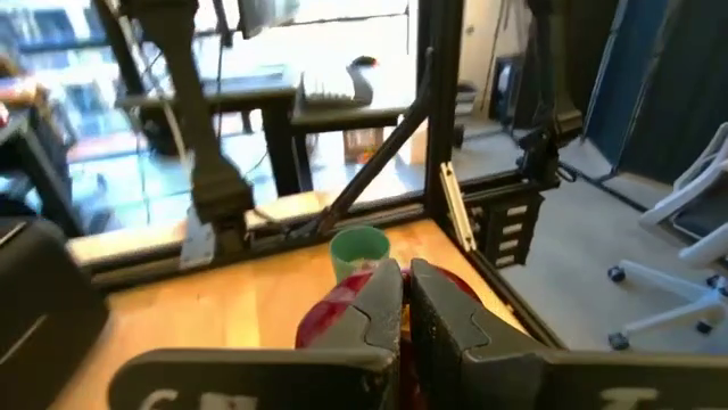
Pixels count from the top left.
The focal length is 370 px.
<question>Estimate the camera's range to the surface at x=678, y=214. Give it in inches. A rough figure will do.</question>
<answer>46 inches</answer>
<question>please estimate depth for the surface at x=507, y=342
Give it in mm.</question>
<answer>60 millimeters</answer>
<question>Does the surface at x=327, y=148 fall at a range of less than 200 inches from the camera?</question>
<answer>yes</answer>
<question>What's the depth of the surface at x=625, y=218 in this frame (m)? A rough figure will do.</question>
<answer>2.03 meters</answer>
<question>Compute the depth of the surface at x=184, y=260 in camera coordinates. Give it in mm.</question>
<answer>591 millimeters</answer>
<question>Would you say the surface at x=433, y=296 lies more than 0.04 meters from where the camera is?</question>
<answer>yes</answer>
